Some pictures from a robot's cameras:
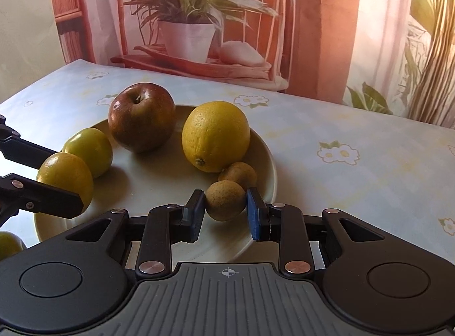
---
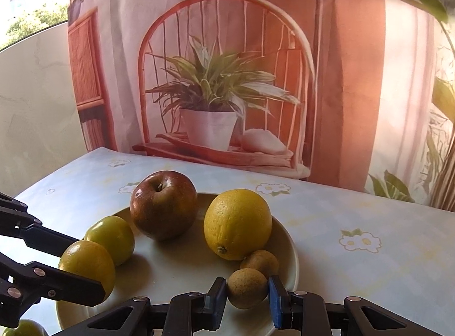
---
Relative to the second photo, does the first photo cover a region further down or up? Down
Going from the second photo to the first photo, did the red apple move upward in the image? Yes
